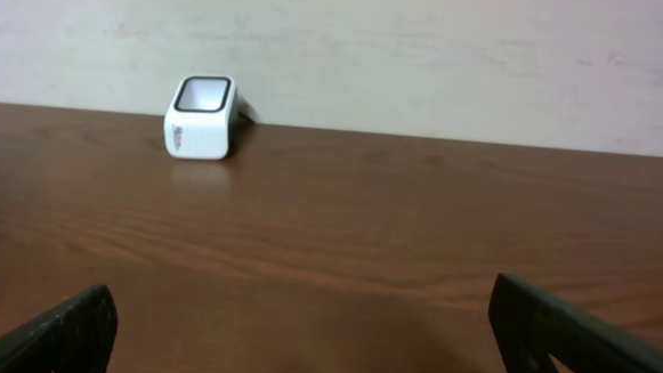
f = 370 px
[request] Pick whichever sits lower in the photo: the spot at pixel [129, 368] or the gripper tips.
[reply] the spot at pixel [129, 368]
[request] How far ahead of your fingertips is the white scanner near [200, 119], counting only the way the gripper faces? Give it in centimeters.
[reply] 39.1
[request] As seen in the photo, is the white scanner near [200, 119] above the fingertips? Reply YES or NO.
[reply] YES
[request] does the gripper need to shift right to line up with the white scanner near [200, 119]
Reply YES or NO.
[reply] NO
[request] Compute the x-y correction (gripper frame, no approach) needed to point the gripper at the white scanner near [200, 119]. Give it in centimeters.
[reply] left: 12.4, then down: 5.6
